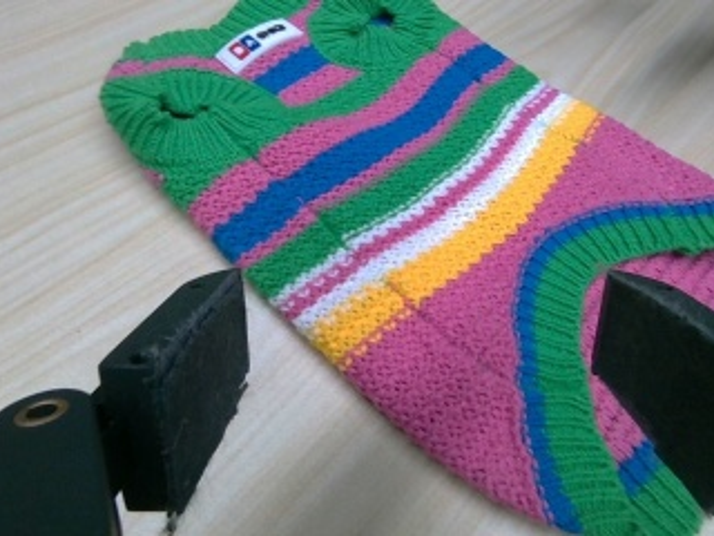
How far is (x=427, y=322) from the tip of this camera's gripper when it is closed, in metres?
0.041

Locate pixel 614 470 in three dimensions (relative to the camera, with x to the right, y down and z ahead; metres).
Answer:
(0.073, 0.057, 0.132)

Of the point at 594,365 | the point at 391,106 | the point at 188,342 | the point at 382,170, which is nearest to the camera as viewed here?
the point at 188,342

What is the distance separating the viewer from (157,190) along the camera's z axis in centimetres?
18.2

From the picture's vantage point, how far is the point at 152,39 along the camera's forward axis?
0.708ft

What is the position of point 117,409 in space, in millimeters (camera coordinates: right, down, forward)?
(-32, 19, 67)

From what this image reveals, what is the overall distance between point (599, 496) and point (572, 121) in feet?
0.494

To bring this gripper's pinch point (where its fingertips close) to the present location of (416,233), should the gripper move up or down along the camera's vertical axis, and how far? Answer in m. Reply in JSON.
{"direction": "up", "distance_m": 0.020}

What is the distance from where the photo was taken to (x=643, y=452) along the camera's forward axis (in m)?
0.139

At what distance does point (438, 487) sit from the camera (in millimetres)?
135

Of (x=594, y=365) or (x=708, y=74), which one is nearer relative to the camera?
(x=594, y=365)

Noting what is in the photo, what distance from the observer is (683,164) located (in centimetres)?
19.4

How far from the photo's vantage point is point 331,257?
163mm

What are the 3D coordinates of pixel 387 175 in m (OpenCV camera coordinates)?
(0.012, -0.035, 0.182)

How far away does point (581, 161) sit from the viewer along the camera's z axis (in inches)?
7.60

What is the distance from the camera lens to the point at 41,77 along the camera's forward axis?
0.208 m

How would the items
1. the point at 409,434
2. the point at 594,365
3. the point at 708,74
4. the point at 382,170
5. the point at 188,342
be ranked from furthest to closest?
the point at 708,74
the point at 382,170
the point at 409,434
the point at 594,365
the point at 188,342

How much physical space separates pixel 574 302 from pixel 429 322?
0.170 ft

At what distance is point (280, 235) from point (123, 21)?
0.149 meters

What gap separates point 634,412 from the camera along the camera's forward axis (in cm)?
8.4

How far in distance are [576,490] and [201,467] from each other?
0.101 meters

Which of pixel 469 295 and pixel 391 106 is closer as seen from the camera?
pixel 469 295

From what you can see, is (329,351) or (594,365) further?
(329,351)

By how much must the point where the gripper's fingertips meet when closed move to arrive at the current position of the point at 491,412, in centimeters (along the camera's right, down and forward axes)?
(2.4, 3.4, 2.6)

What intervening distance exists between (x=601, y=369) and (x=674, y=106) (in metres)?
0.200

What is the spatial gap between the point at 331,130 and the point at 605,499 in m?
0.150

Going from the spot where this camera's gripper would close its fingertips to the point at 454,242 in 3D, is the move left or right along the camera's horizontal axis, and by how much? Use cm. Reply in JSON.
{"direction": "right", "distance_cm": 2.0}
